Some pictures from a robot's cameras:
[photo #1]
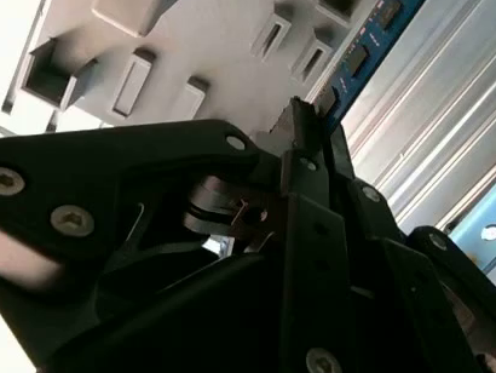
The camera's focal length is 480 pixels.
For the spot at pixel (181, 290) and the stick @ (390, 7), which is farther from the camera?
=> The stick @ (390, 7).
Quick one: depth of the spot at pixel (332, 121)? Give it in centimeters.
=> 15.4 cm.
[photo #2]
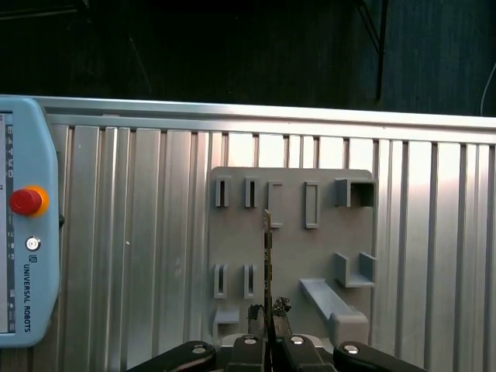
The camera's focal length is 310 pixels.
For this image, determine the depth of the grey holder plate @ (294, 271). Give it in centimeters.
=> 39.1 cm.
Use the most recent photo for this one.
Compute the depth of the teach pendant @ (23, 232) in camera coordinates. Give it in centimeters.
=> 35.4 cm.
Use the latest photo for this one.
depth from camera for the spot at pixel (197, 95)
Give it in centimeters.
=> 119.2 cm.
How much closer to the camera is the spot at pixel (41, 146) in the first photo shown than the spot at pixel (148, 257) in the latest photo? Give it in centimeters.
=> 30.4 cm.
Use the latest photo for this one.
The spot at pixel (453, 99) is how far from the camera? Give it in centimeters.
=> 123.4 cm.
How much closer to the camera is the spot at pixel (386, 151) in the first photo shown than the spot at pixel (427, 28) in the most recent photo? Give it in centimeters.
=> 82.2 cm.
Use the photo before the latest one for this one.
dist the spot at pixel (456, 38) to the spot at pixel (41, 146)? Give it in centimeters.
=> 35.6 cm.
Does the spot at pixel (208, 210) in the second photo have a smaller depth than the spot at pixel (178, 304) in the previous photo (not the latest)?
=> No.
